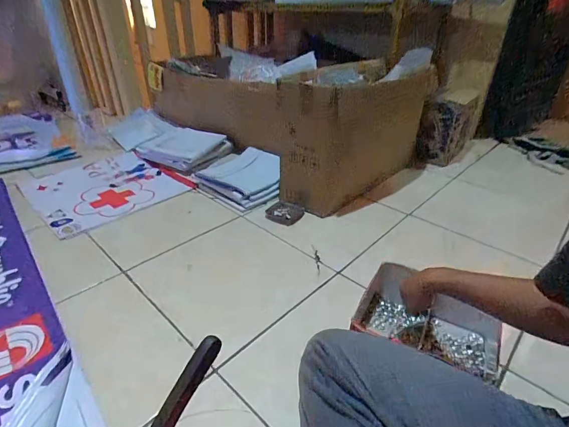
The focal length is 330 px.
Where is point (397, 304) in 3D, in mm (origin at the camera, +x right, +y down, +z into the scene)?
(266, 214, 789)

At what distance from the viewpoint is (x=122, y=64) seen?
2148 mm

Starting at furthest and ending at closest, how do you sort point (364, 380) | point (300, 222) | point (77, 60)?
point (77, 60) → point (300, 222) → point (364, 380)

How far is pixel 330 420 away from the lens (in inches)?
18.35

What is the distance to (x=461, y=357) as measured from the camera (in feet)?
2.224

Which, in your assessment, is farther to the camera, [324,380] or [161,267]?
[161,267]

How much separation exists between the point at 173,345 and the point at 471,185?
1319 mm

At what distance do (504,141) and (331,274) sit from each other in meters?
1.408

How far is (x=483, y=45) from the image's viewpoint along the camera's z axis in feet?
4.995

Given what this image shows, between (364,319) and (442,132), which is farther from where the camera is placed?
(442,132)

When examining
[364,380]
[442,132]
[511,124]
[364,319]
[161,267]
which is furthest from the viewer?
[511,124]

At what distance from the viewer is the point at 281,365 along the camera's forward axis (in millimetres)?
684

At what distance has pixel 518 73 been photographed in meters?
1.695

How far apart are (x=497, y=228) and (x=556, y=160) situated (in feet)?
1.555

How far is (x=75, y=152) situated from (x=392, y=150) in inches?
57.51

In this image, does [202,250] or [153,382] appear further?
[202,250]

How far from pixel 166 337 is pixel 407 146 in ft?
3.795

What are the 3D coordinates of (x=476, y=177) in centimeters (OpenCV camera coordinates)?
(82.4, -15.4, 143.9)

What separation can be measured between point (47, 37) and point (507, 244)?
2958 mm

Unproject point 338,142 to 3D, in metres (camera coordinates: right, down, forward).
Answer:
(0.193, -0.251, 1.191)

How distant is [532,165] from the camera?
1549mm

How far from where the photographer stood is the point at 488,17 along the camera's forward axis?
5.277ft

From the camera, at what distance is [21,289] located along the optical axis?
836mm
